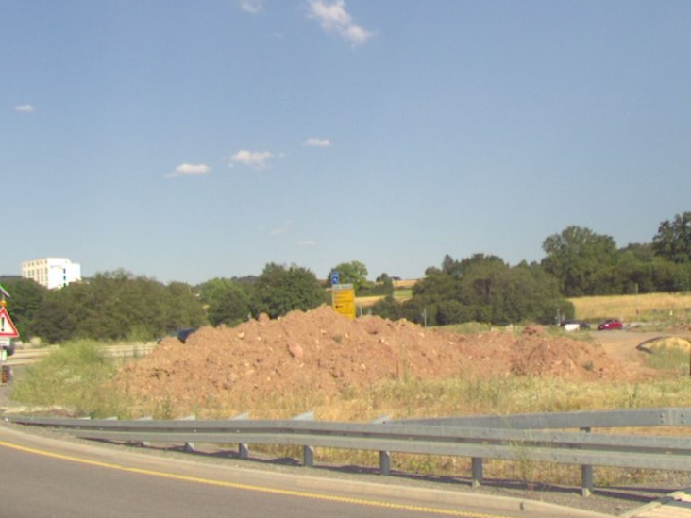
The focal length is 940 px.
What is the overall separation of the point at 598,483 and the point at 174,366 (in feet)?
78.8

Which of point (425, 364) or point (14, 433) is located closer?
point (14, 433)

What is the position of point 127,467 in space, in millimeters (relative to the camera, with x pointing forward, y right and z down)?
(12918, -2973, 2790)

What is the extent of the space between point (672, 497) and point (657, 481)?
2.10 m

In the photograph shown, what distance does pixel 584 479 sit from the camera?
35.5 feet

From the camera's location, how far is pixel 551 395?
1001 inches

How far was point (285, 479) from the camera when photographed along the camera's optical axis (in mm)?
10755

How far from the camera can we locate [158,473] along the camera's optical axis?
12.2m

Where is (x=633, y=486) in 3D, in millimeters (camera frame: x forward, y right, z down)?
(10169, 3205, 2457)

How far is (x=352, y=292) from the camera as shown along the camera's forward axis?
68277 millimetres

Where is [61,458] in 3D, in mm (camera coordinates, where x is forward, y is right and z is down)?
(14054, -4215, 2896)

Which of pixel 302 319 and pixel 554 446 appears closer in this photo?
pixel 554 446

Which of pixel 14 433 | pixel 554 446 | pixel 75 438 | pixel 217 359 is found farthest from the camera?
pixel 217 359

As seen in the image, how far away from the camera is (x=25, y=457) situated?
46.7ft

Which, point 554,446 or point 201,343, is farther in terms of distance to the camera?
point 201,343

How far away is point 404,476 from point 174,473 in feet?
10.2

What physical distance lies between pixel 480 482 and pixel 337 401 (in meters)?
17.0

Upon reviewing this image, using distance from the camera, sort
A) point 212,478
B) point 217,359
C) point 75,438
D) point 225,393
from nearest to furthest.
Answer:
1. point 212,478
2. point 75,438
3. point 225,393
4. point 217,359

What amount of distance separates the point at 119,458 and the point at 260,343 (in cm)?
2575

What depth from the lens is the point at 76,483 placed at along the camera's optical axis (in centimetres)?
1120

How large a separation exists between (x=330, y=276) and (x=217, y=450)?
54874 millimetres

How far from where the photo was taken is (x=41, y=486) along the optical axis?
1106cm

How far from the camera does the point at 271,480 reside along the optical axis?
11.0 meters
